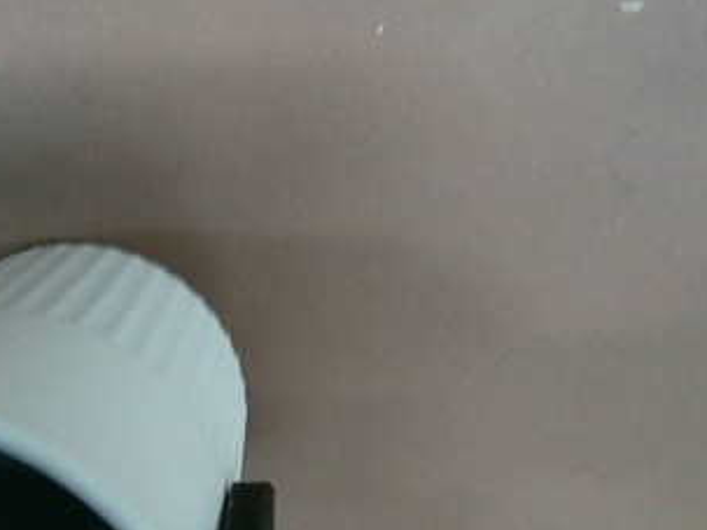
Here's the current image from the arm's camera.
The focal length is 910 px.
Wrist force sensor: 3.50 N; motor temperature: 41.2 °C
Input: Which is nearer in depth, the point at (26, 400) or the spot at pixel (435, 491)? Answer in a sentence.
Output: Weighing the point at (26, 400) against the spot at pixel (435, 491) for camera distance, the nearer is the point at (26, 400).
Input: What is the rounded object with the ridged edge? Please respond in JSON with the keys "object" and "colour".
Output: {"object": "rounded, ridged piece resembling a cap", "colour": "white"}
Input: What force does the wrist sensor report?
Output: 3.50 N
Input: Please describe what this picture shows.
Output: The picture shows a plain brownish-grey surface with a few small pale specks, and a rounded white object with a ridged edge and dark parts beside it at the lower left.
